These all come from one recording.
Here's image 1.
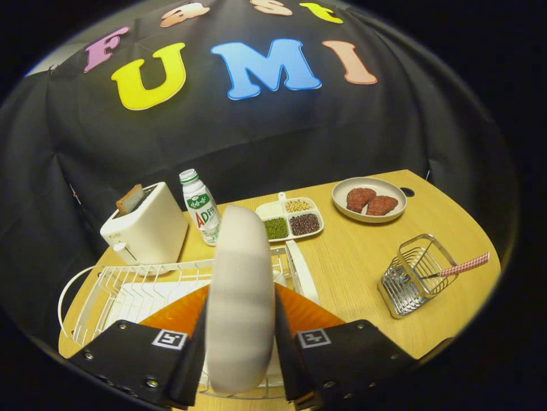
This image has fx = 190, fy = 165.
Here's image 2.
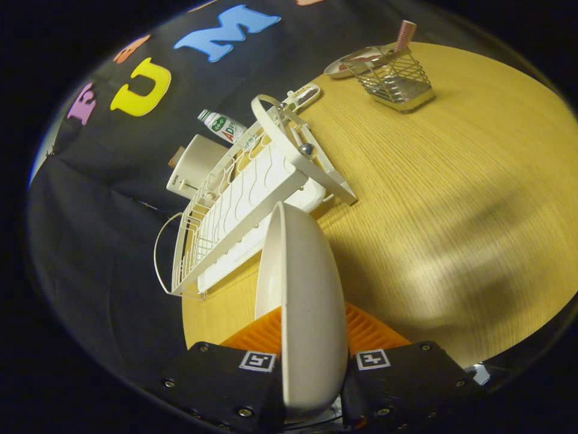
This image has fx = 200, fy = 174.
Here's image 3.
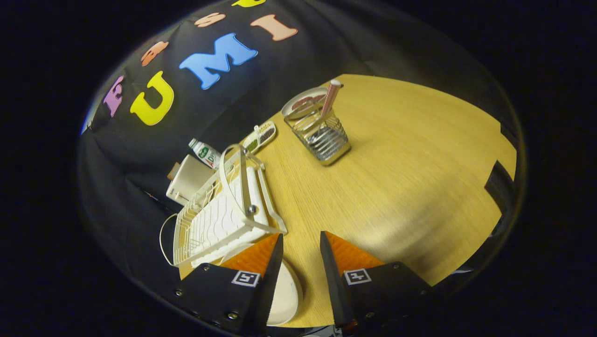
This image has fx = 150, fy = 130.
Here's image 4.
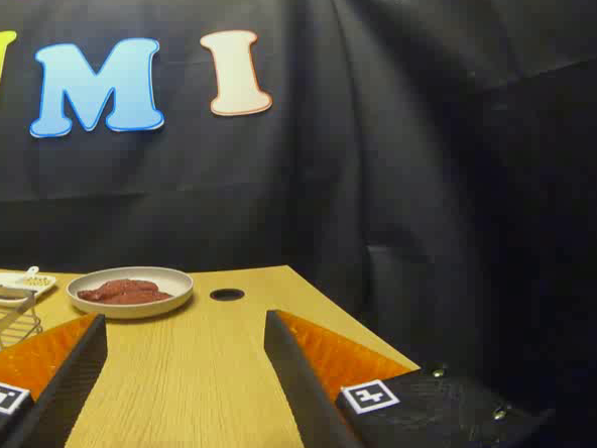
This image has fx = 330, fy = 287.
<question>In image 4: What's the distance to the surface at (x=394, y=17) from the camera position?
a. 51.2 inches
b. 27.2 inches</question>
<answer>b</answer>
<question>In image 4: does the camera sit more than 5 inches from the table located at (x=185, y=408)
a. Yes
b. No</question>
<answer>a</answer>
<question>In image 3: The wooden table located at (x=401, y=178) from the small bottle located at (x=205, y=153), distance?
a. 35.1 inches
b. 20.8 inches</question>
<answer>b</answer>
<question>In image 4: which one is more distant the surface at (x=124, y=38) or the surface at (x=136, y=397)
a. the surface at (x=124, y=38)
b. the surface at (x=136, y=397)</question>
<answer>a</answer>
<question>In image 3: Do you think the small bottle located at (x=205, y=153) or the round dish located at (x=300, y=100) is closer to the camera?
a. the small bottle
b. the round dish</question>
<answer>a</answer>
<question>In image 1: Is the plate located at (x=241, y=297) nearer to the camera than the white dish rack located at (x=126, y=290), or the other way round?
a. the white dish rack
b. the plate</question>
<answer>b</answer>
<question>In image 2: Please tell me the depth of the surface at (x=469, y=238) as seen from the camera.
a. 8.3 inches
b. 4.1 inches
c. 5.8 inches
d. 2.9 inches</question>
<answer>b</answer>
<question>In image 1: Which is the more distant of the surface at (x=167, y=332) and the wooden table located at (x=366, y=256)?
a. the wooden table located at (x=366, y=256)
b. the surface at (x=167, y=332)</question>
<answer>a</answer>
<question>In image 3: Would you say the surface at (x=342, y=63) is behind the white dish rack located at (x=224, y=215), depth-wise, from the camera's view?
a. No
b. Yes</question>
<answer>b</answer>
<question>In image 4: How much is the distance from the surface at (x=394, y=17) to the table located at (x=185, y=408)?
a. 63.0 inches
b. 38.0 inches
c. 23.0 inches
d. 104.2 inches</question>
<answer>b</answer>
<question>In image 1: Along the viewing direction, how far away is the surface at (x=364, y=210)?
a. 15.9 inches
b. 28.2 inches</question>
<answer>a</answer>
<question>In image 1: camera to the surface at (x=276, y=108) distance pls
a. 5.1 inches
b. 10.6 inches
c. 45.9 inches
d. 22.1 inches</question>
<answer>d</answer>
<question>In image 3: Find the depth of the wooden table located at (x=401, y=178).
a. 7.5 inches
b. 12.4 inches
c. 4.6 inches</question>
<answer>a</answer>
